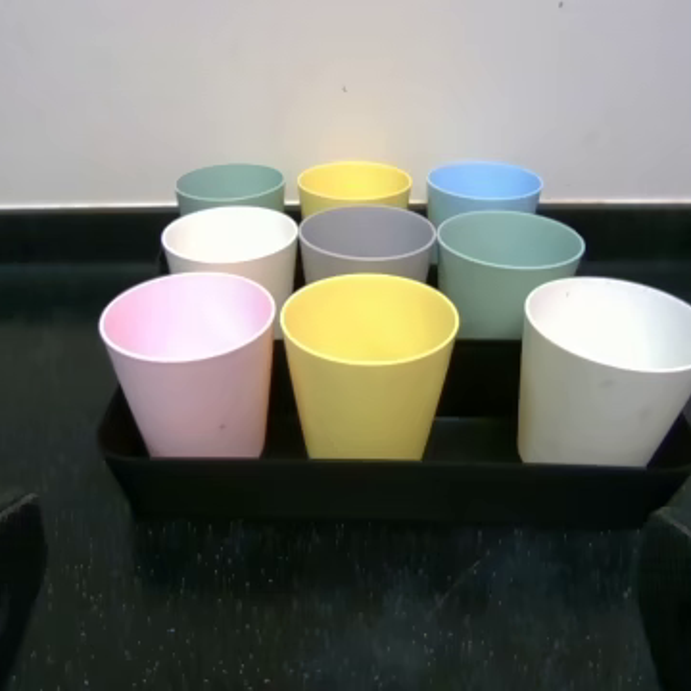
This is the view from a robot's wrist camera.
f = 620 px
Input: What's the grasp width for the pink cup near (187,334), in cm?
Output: 6.5 cm
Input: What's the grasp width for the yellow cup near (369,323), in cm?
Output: 6.4 cm
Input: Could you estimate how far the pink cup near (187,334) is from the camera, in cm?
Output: 30.1 cm
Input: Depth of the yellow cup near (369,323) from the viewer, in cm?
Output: 30.2 cm
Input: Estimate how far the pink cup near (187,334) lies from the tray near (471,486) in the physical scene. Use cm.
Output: 14.8 cm
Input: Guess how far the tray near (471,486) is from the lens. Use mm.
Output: 265 mm
